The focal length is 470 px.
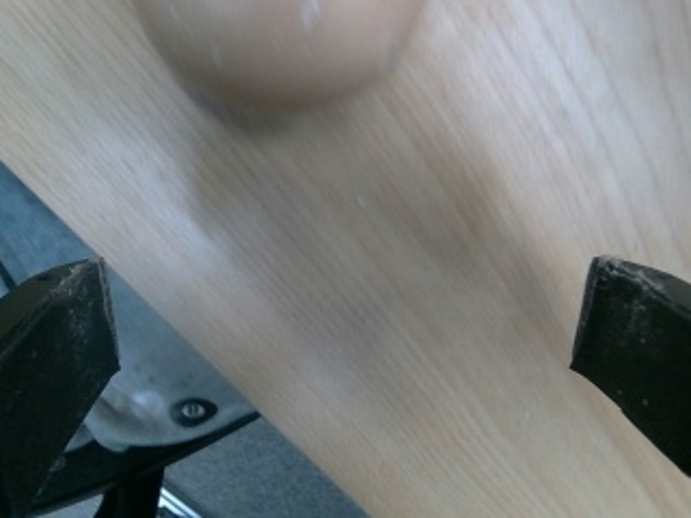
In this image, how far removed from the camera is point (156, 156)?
0.363 feet

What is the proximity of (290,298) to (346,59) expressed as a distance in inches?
2.44

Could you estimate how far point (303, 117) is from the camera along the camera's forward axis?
4.27 inches

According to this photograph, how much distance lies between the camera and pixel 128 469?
0.181m

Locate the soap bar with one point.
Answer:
(279, 42)

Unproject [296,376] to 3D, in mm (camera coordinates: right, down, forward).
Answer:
(-15, 35, 138)

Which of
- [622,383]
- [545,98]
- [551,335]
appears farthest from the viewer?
[551,335]

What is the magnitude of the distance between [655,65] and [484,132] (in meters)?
0.037

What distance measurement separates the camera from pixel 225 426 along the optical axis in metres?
0.186

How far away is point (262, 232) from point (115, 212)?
37 millimetres

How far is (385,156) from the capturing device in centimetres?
11.2

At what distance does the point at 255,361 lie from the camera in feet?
0.444

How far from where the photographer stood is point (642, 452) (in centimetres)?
15.4

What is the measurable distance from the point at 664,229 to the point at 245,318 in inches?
4.37

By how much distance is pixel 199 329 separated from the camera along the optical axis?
13.1 cm

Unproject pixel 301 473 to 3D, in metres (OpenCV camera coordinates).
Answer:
(-0.102, 0.488, 1.060)

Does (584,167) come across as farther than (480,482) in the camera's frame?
No
